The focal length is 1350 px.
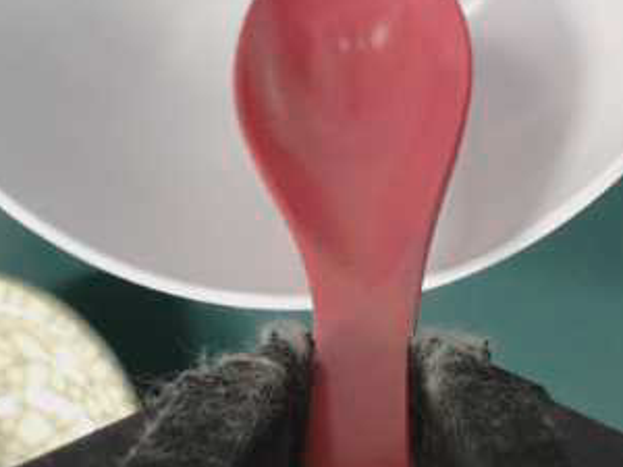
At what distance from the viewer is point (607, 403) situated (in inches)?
10.65

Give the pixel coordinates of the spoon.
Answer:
(354, 100)

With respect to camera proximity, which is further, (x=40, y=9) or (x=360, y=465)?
(x=40, y=9)

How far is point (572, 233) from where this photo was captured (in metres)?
0.264

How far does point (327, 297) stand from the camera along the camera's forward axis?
0.165m

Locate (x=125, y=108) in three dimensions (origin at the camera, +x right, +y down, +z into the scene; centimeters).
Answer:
(-3.3, -2.2, 24.0)

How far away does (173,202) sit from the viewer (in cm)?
23.1

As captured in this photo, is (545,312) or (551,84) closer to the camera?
(551,84)

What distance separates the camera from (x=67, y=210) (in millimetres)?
224

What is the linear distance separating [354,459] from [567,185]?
6.8cm

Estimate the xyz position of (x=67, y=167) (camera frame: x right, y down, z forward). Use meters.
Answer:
(-0.041, -0.011, 0.229)

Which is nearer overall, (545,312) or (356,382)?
(356,382)

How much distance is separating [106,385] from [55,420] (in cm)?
2.6

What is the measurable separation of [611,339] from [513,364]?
2.1cm

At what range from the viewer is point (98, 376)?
272 millimetres

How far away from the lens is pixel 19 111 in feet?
0.751

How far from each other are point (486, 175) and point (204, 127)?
0.054 metres

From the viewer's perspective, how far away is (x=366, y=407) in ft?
0.512
